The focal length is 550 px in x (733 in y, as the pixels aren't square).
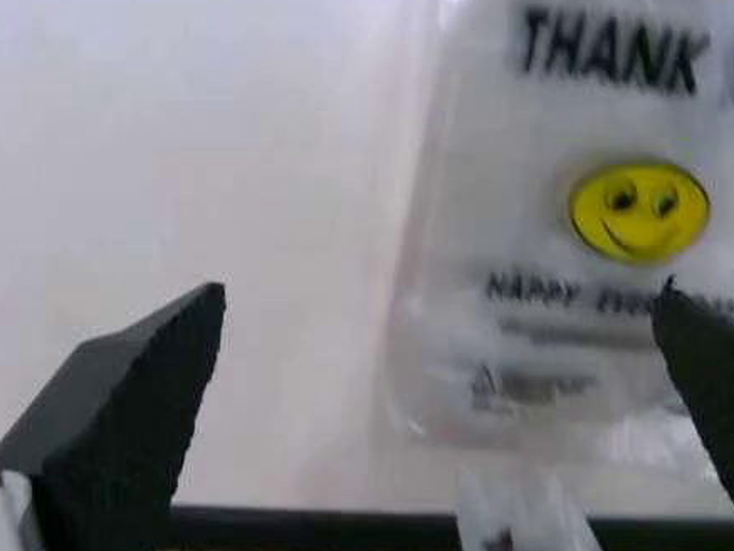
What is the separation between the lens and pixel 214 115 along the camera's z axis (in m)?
0.379

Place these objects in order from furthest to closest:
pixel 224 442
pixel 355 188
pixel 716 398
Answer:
pixel 224 442 > pixel 355 188 > pixel 716 398

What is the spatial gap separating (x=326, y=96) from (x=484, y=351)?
0.629ft

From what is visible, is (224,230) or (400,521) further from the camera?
(400,521)

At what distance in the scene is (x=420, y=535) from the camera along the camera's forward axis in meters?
0.597

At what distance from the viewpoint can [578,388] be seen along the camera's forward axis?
0.444m

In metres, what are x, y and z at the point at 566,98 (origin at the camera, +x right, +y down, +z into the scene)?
(0.136, -0.090, 0.366)

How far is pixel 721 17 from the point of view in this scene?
1.133 ft

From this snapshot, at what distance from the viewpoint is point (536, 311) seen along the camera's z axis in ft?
1.386

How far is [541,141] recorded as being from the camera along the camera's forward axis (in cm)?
37.7

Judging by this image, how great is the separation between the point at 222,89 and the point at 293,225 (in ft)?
0.296

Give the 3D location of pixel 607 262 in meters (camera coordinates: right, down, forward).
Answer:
(0.186, -0.007, 0.411)

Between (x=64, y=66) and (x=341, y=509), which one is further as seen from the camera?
(x=341, y=509)

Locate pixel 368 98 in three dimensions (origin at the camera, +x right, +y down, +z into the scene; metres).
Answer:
(0.002, -0.093, 0.384)

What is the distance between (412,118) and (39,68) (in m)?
0.244

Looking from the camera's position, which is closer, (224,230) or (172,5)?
(172,5)

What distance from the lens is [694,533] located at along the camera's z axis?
66.0cm

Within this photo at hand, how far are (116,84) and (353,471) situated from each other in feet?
1.101

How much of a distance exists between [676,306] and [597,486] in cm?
55.5

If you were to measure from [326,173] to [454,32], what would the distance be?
12.3 cm

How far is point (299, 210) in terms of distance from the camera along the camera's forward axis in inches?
16.41

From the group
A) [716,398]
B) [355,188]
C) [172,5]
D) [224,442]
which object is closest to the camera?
[716,398]

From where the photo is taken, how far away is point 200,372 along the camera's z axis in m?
0.116
